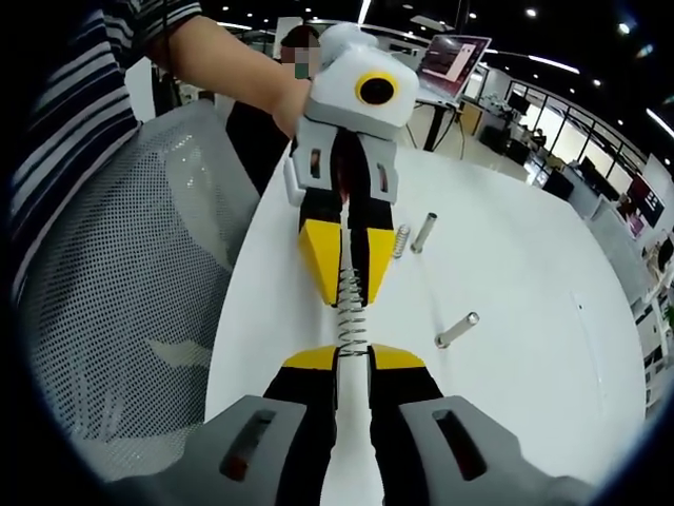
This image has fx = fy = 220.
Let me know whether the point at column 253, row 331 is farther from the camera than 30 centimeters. no
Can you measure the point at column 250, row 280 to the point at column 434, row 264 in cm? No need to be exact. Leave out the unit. 22
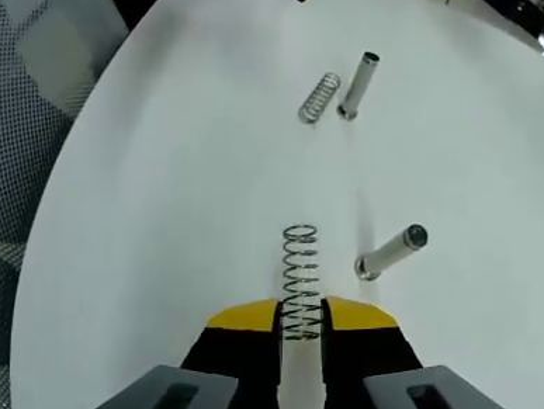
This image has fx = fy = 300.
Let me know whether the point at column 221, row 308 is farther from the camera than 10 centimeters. yes
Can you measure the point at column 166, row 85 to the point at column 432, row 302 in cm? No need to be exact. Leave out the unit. 25
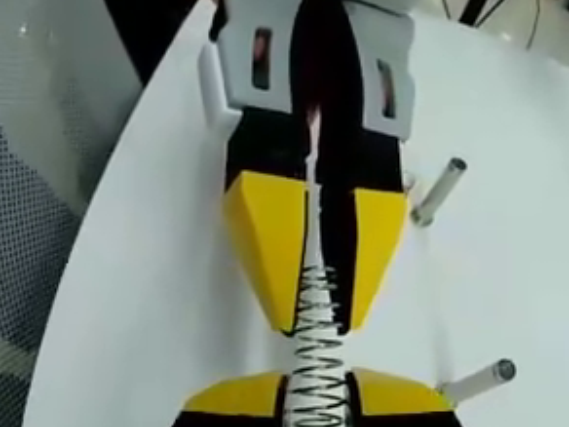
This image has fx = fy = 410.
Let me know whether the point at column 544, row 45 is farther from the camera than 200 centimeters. yes
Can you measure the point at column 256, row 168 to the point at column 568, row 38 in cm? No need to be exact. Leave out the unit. 401
